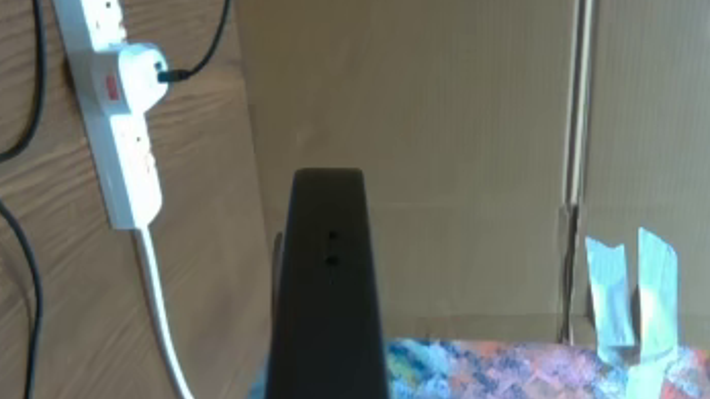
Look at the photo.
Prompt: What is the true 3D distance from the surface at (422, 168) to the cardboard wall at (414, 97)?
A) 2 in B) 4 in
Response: B)

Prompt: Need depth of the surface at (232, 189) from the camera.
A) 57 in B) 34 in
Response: B)

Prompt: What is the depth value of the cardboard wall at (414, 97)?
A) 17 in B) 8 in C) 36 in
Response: C)

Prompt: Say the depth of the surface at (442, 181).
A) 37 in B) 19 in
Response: A)

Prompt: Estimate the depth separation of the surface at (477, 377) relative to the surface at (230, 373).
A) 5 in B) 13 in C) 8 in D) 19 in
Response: C)

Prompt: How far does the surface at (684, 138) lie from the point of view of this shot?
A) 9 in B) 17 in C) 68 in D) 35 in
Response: D)

